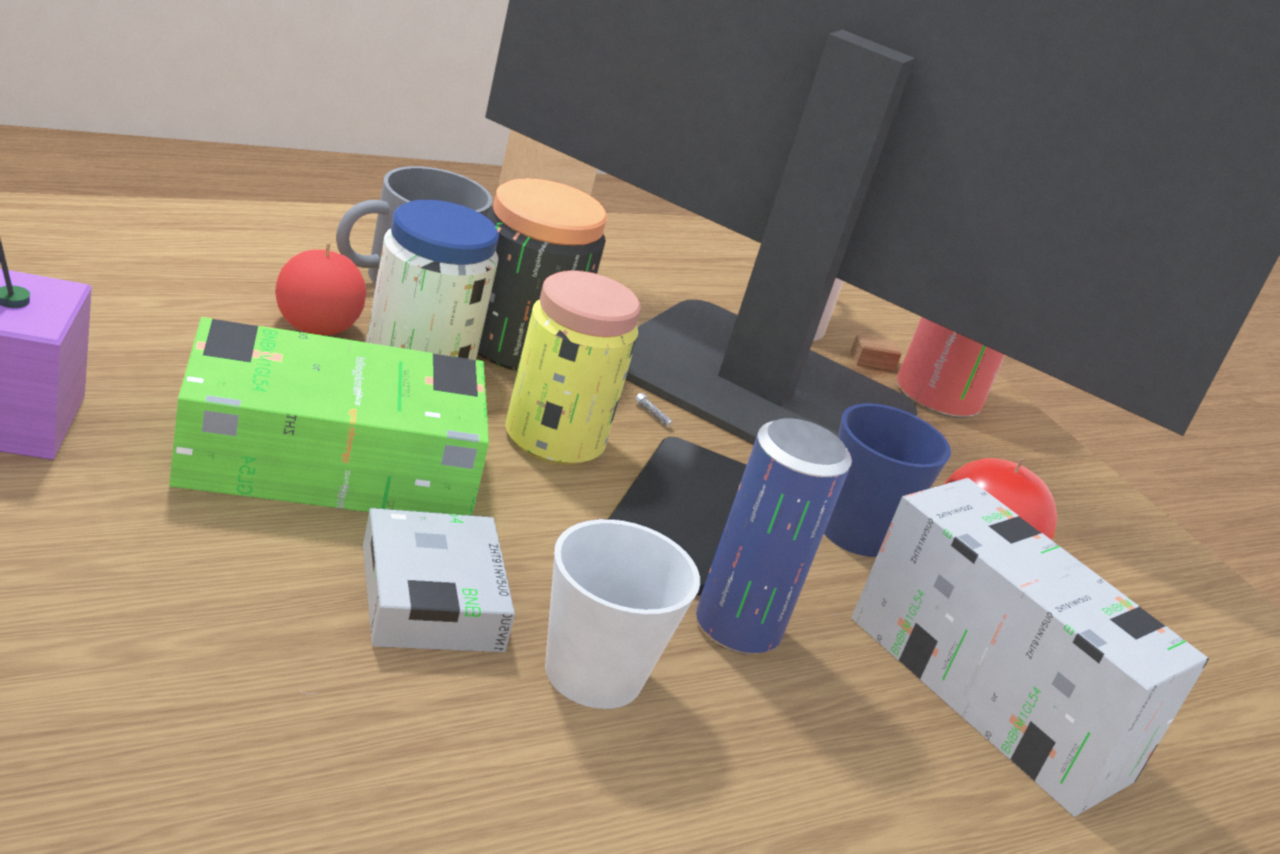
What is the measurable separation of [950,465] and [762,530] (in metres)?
0.351

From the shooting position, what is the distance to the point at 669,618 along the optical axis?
27.73 inches

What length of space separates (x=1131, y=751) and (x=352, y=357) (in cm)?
50.3

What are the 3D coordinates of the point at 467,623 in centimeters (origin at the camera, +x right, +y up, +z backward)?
(-9.1, -10.4, -73.9)

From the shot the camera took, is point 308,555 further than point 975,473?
No

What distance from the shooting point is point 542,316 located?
890mm

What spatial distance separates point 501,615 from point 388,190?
0.426 meters

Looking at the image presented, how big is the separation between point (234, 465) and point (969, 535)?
1.384 ft

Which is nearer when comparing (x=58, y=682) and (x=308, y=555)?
(x=58, y=682)

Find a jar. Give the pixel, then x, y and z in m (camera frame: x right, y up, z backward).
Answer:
(434, 279), at (-0.136, 0.098, -0.928)

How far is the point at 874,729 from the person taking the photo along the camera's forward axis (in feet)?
2.562

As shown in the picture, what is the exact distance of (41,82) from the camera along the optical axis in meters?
3.286

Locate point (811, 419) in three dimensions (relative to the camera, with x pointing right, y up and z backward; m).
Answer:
(0.129, 0.006, -1.053)

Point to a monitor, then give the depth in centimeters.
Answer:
(930, 179), 96.9 centimeters

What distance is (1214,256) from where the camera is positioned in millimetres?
897

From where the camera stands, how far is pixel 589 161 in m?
1.095

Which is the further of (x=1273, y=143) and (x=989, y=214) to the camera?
(x=989, y=214)

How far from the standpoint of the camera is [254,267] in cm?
105.4

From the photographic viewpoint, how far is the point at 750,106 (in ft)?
3.328
